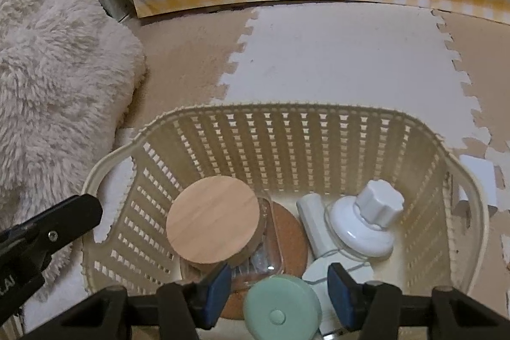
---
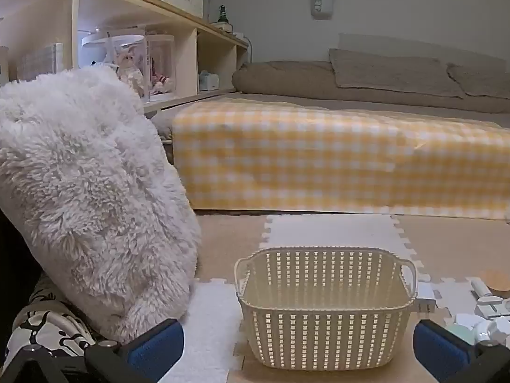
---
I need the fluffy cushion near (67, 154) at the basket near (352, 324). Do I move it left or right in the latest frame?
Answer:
right
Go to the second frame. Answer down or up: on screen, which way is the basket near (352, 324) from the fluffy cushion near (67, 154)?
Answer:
down
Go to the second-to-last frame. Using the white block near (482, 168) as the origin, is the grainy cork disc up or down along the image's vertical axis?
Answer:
down
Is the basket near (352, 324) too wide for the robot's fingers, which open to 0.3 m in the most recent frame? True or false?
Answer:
false
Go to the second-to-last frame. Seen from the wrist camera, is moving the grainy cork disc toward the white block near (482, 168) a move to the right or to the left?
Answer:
right
